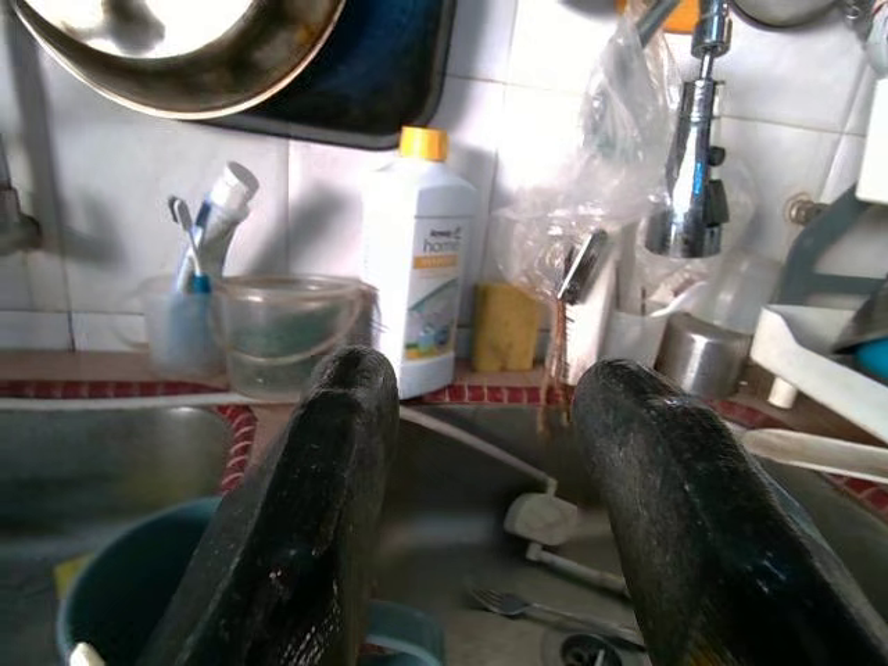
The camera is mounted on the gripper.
the yellow sponge @ (507, 312) how wide
Give it in centimeters. Return JSON. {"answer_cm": 6.4}
How long would a straight line from the yellow sponge @ (507, 312) to the teal mug @ (118, 597) be? Give it in centimeters. Return JSON. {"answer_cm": 42.5}
How far back from the lens is the white detergent bottle @ (421, 207)? Give it in centimeters. Return JSON. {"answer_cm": 44.2}
From the camera, how far is the yellow sponge @ (507, 312)? Give it in centimeters. Return JSON. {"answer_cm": 56.1}
How long is the yellow sponge @ (507, 312) in actual size? Give it in centimeters. Return JSON. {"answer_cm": 9.0}
How wide do my fingers need to spread to hold the white detergent bottle @ (421, 207)? Give it in centimeters. Return JSON. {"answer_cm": 8.6}
